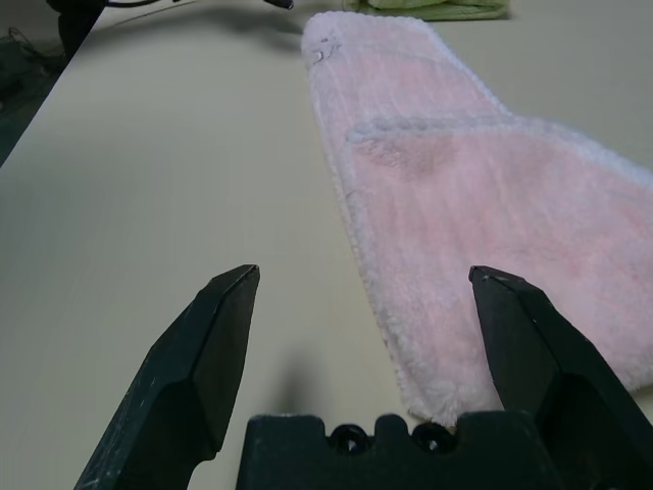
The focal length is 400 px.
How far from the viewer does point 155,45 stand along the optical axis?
38.3 centimetres

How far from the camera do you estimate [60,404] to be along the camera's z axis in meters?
0.143

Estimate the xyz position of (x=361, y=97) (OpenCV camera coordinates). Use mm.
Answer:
(27, -103, 276)

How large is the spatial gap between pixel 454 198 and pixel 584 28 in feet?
1.141

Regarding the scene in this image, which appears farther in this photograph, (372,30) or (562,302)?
(372,30)

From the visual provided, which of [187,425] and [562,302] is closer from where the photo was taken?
[187,425]

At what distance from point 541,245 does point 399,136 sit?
84 mm

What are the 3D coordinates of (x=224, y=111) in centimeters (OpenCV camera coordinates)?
(-7.0, -9.7, 28.8)

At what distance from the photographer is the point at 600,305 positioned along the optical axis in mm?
151

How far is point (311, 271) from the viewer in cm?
18.4

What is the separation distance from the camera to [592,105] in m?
0.289

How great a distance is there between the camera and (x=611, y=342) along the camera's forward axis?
14.2cm

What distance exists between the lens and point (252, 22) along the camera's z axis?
425 mm

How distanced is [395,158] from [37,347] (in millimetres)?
178

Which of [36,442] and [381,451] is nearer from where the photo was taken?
[381,451]

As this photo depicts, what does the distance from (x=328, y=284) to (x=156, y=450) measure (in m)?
0.114

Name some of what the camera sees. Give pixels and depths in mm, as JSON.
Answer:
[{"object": "towel", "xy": [481, 203], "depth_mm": 194}]

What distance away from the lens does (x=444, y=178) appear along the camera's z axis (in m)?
0.202
